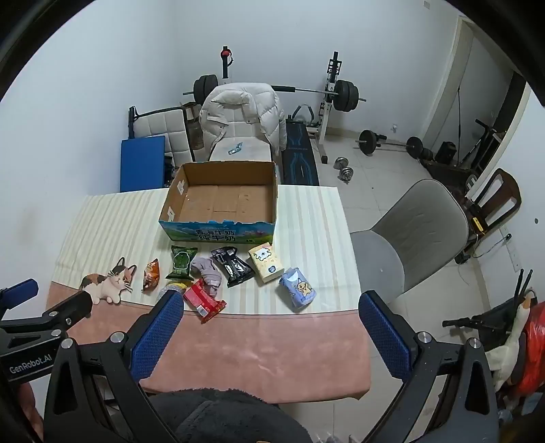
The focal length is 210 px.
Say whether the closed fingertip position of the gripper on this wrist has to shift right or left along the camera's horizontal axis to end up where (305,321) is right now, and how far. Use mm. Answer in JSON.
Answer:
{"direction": "right", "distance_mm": 89}

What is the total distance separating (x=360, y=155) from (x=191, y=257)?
6.873ft

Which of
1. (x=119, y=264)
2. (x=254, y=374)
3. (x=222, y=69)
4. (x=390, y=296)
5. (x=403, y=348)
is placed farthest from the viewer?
(x=222, y=69)

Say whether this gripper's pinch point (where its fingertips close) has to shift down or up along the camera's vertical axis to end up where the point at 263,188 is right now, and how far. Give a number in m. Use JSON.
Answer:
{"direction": "up", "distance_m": 0.177}

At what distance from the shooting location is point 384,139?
216.8 centimetres

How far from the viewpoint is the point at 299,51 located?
145.4cm

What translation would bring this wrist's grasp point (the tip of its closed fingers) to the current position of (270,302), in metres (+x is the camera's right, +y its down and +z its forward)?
(0.000, 0.154, 0.395)

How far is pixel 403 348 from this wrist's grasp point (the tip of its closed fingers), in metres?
0.09

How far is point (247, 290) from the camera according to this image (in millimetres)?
540

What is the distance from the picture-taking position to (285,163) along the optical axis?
168.3 centimetres

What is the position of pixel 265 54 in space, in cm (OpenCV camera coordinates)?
(-4.1, -163.3, 148.4)

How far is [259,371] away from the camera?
41.6 cm

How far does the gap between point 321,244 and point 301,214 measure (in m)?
0.13

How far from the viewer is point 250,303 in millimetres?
521

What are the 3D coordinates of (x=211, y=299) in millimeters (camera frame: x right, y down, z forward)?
(-143, 174, 488)

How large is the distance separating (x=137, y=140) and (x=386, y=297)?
153.9 centimetres

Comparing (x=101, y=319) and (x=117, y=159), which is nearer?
(x=101, y=319)

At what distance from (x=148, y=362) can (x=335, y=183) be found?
1873mm

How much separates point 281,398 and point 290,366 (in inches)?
3.49

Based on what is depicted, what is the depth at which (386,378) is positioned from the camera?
860 millimetres

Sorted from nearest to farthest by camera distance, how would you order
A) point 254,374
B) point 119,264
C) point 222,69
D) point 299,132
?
1. point 254,374
2. point 119,264
3. point 222,69
4. point 299,132

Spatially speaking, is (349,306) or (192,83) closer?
(349,306)

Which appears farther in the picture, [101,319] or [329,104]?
[329,104]

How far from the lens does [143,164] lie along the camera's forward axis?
101.4cm

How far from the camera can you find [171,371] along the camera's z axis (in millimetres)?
393

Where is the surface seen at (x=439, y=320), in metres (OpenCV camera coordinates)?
(1.248, 0.680, 1.064)

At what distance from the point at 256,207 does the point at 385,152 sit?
220.1 centimetres
